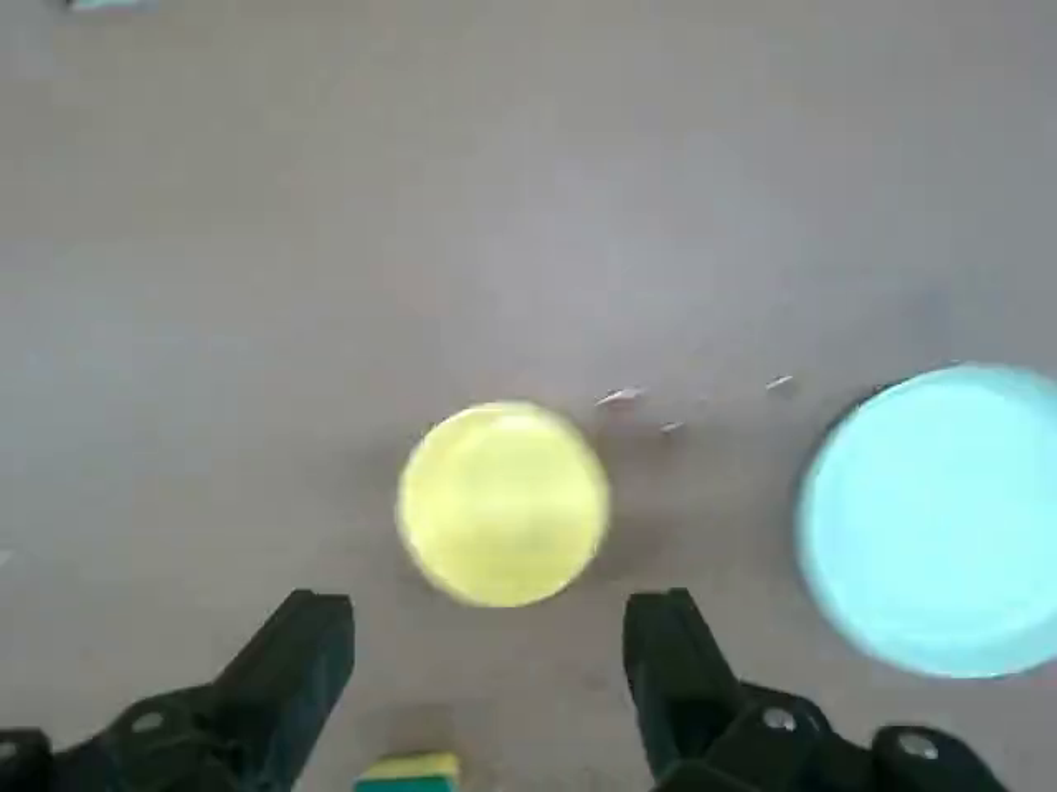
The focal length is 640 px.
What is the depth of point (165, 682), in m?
0.450
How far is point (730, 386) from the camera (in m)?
0.394
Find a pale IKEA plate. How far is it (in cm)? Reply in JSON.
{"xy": [935, 520], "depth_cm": 38.3}
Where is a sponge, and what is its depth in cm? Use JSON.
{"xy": [407, 768], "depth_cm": 42.0}
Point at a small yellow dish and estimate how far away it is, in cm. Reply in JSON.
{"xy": [501, 504], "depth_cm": 40.8}
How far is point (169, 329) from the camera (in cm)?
43.1
